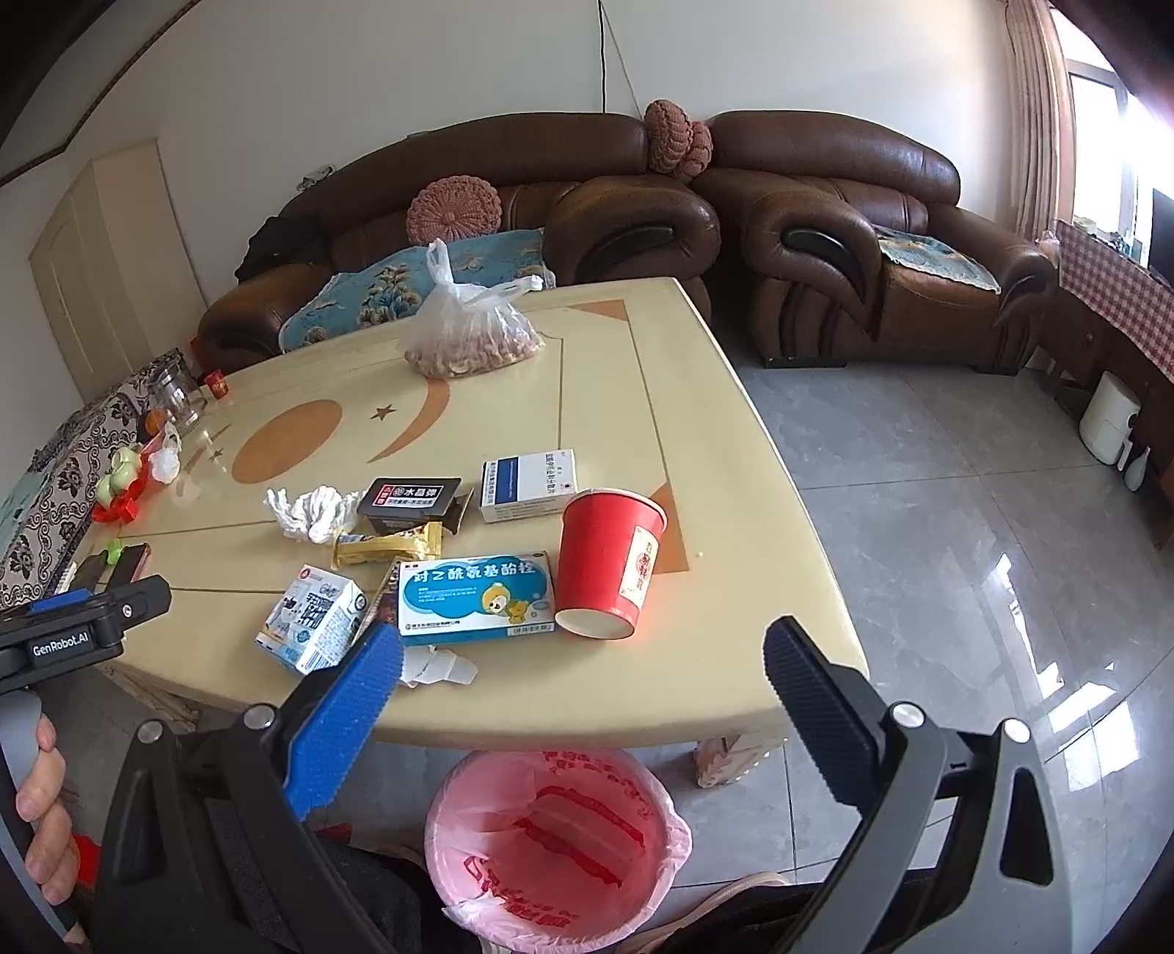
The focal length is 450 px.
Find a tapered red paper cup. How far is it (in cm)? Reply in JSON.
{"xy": [613, 562], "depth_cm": 27.7}
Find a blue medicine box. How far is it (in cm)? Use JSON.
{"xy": [476, 596], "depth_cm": 29.6}
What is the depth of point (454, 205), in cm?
133.6
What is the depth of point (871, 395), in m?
1.200
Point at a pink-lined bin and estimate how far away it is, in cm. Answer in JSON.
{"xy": [558, 843], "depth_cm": 52.3}
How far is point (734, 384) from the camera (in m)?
0.501
